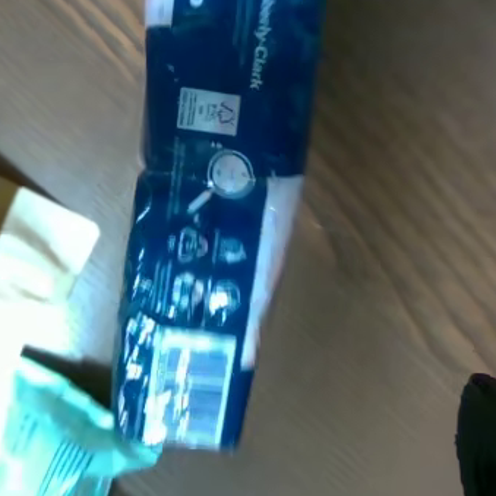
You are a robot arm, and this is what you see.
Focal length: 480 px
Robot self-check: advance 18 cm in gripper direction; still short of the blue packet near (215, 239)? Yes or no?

no

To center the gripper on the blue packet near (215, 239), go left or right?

right

